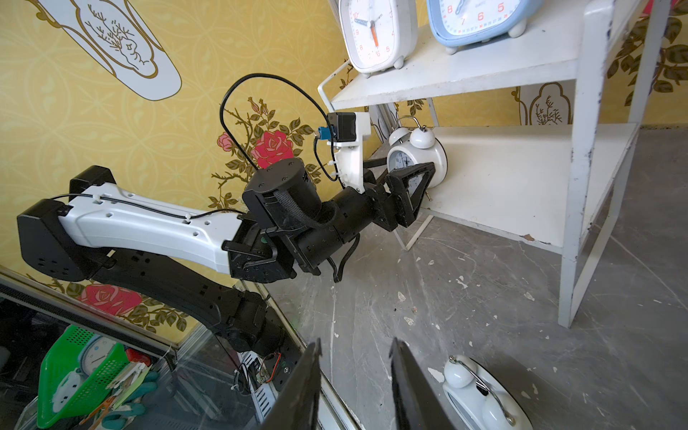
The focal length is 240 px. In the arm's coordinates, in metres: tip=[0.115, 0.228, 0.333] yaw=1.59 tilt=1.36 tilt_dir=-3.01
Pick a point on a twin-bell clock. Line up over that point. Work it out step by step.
Twin-bell clock: at (479, 394)
Where the gripper would land: below the picture
Gap right in the picture ≈ 0.027 m
Gap up in the picture ≈ 0.044 m
Picture right, in the arm's axes = (cos(yaw), sin(yaw)) = (cos(1.59), sin(1.59)) = (-0.019, 1.000)
Picture up, in the arm's axes = (-sin(yaw), cos(yaw)) = (-1.000, -0.019)
Move = gap right × picture right + gap up × picture up = 0.027 × (-0.019, 1.000) + 0.044 × (-1.000, -0.019) = (-0.045, 0.026) m
New position = tip + move = (0.115, 0.228) + (-0.045, 0.026) = (0.070, 0.254) m
Distance to move = √((-0.045)² + 0.026²) = 0.052 m
Lined up before moving (within 0.02 m)? 0.052 ≥ 0.02, so no
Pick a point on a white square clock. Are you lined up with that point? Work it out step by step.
White square clock: at (376, 33)
Where the gripper would land: below the picture
Gap right in the picture ≈ 0.055 m
Gap up in the picture ≈ 0.302 m
Picture right, in the arm's axes = (cos(yaw), sin(yaw)) = (cos(1.59), sin(1.59)) = (-0.019, 1.000)
Picture up, in the arm's axes = (-sin(yaw), cos(yaw)) = (-1.000, -0.019)
Move = gap right × picture right + gap up × picture up = 0.055 × (-0.019, 1.000) + 0.302 × (-1.000, -0.019) = (-0.303, 0.049) m
New position = tip + move = (0.115, 0.228) + (-0.303, 0.049) = (-0.188, 0.277) m
Distance to move = √((-0.303)² + 0.049²) = 0.307 m
Lined up (within 0.02 m)? 0.307 ≥ 0.02, so no
